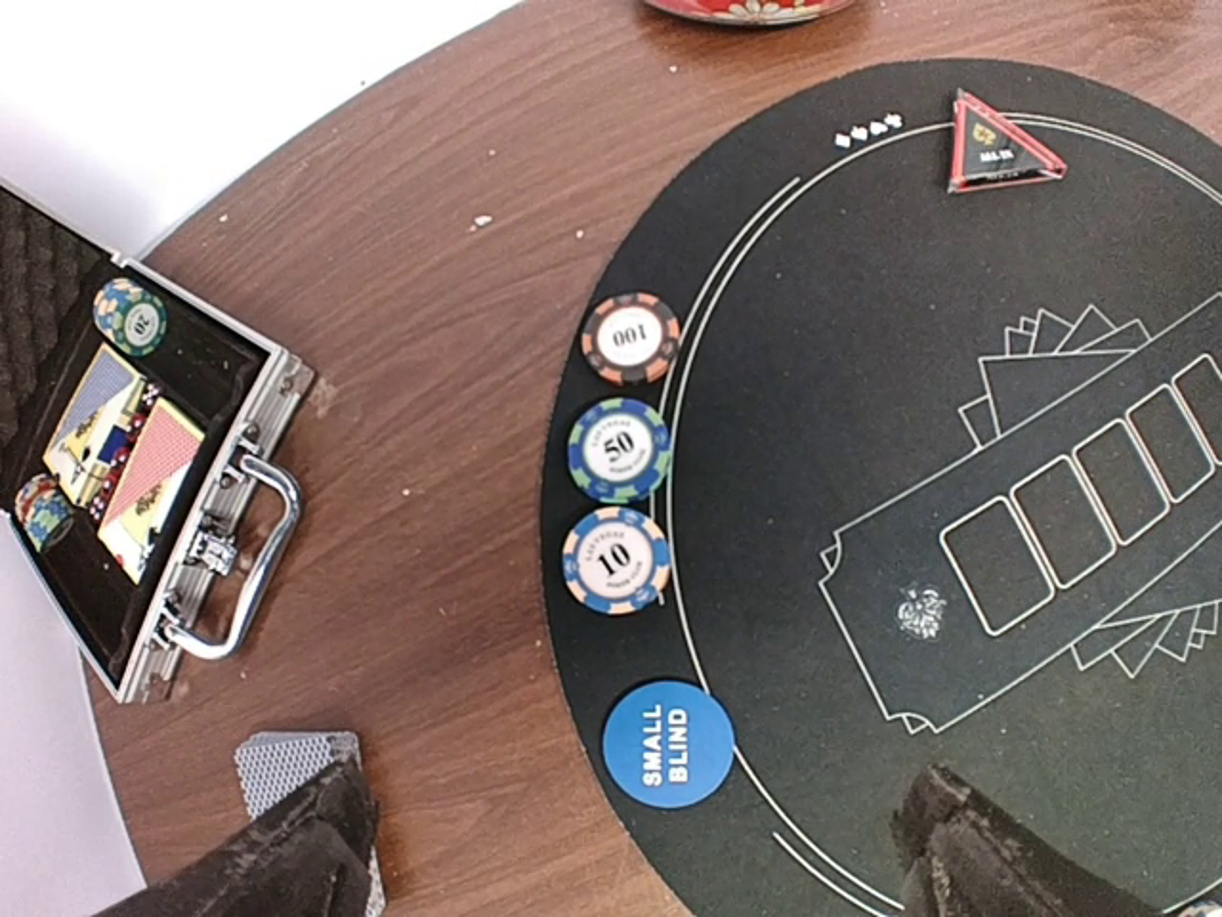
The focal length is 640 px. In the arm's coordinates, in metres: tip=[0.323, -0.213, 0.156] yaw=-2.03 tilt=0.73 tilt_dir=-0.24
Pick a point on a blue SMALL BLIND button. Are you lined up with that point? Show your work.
Blue SMALL BLIND button: pixel (671, 747)
Where the gripper would land if lowered straight down: (705, 727)
Offset right in the picture ≈ -0.012 m
Offset up in the picture ≈ -0.007 m
Picture right, in the arm's axes = (cos(yaw), sin(yaw)) = (cos(-2.03), sin(-2.03)) = (-0.443, -0.896)
Picture up, in the arm's axes = (-sin(yaw), cos(yaw)) = (0.896, -0.443)
Move = offset right × picture right + offset up × picture up = -0.012 × (-0.443, -0.896) + (-0.007) × (0.896, -0.443) = (-0.001, 0.014) m
New position = tip + move = (0.323, -0.213) + (-0.001, 0.014) = (0.322, -0.199) m
Length of the move = √((-0.001)² + 0.014²) = 0.014 m
Lined up (within 0.02 m)? 0.014 < 0.02, so yes
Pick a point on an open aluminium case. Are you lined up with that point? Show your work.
Open aluminium case: pixel (228, 554)
Where the gripper would land if lowered straight down: (705, 727)
Offset right in the picture ≈ -0.219 m
Offset up in the picture ≈ 0.064 m
Picture right, in the arm's axes = (cos(yaw), sin(yaw)) = (cos(-2.03), sin(-2.03)) = (-0.443, -0.896)
Picture up, in the arm's axes = (-sin(yaw), cos(yaw)) = (0.896, -0.443)
Move = offset right × picture right + offset up × picture up = -0.219 × (-0.443, -0.896) + 0.064 × (0.896, -0.443) = (0.154, 0.168) m
New position = tip + move = (0.323, -0.213) + (0.154, 0.168) = (0.477, -0.045) m
Length of the move = √(0.154² + 0.168²) = 0.228 m
Lined up (within 0.02 m)? 0.228 ≥ 0.02, so no
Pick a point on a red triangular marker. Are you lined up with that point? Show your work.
Red triangular marker: pixel (995, 142)
Where the gripper would land if lowered straight down: (705, 727)
Offset right in the picture ≈ 0.158 m
Offset up in the picture ≈ 0.256 m
Picture right, in the arm's axes = (cos(yaw), sin(yaw)) = (cos(-2.03), sin(-2.03)) = (-0.443, -0.896)
Picture up, in the arm's axes = (-sin(yaw), cos(yaw)) = (0.896, -0.443)
Move = offset right × picture right + offset up × picture up = 0.158 × (-0.443, -0.896) + 0.256 × (0.896, -0.443) = (0.159, -0.255) m
New position = tip + move = (0.323, -0.213) + (0.159, -0.255) = (0.482, -0.468) m
Length of the move = √(0.159² + (-0.255)²) = 0.301 m
Lined up (within 0.02 m)? 0.301 ≥ 0.02, so no
